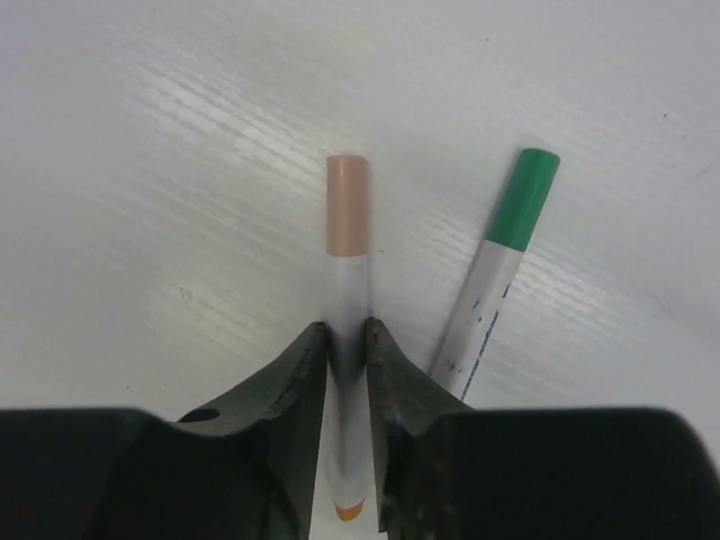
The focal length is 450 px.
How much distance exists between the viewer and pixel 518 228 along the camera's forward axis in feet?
0.436

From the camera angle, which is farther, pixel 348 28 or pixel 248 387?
pixel 348 28

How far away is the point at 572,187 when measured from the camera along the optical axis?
139 mm

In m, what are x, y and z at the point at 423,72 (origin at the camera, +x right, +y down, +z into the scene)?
(0.019, -0.061, 0.134)

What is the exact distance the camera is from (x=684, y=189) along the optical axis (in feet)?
0.452

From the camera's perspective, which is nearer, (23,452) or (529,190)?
(23,452)

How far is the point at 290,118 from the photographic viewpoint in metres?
0.138

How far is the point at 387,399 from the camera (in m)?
0.083

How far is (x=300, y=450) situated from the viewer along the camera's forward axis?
85 mm

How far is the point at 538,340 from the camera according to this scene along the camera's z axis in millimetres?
148

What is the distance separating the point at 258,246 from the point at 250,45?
0.062m

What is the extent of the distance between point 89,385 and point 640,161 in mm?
199

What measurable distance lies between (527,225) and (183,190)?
108 mm

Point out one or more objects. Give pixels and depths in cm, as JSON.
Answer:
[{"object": "green-capped pen", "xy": [502, 266], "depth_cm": 13.6}]

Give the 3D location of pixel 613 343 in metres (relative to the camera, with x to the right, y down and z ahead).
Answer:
(0.084, 0.024, 0.147)

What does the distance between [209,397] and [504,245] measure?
11.2cm

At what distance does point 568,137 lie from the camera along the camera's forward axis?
136 millimetres

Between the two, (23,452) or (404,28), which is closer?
(23,452)
